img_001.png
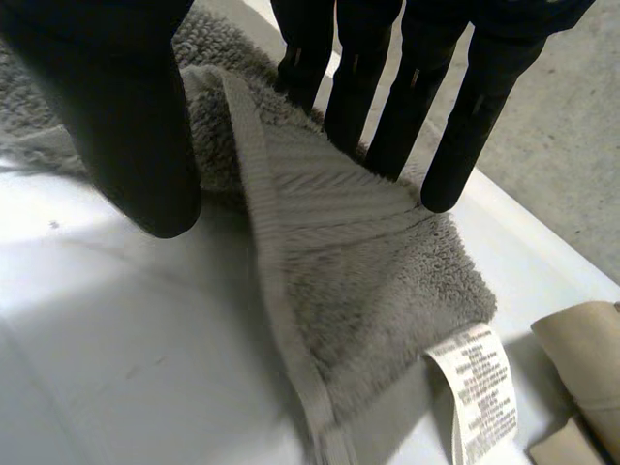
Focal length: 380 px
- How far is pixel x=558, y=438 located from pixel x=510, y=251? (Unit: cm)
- 19.2 centimeters.
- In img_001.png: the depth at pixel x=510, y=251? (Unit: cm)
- 30.8 centimeters.
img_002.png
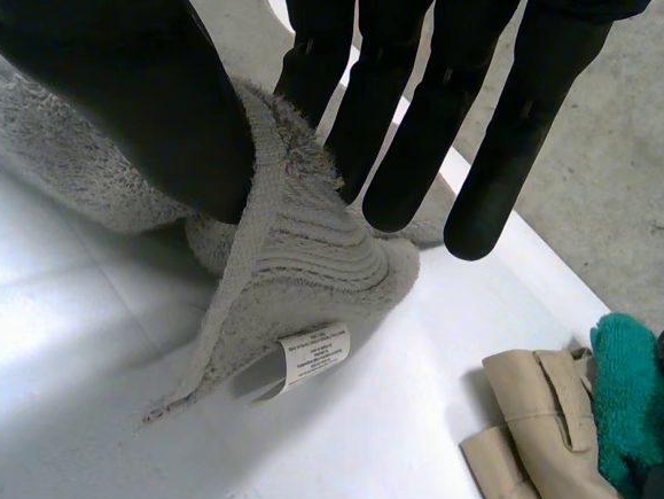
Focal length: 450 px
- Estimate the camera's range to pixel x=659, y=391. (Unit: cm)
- 28.0 centimeters.
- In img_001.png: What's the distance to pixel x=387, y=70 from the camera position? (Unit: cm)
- 55.7 centimeters.
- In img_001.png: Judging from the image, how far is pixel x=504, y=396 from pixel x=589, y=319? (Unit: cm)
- 4.5 centimeters.
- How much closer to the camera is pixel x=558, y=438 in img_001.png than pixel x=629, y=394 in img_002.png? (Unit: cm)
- 13.6 centimeters.
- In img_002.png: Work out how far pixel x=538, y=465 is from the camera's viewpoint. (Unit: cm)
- 23.6 centimeters.
